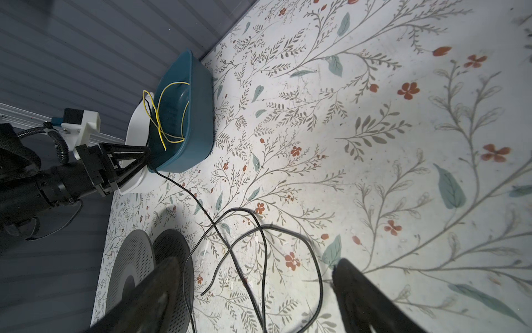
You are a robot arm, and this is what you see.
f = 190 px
When listing objects in order starting from the image's right edge, does the dark grey perforated spool near (170, 245) come after or before the gripper?
after
If a hand at the photo's centre retreats from the grey perforated plastic spool near (135, 260), does it go right or left?
right
From the camera's view, which way, right or left, would the gripper need to slide to meet the dark grey perforated spool near (170, 245)?
left
Panning which way, right or left, would carry the grey perforated plastic spool near (135, 260) out of view before it ever reaches the centre?
right
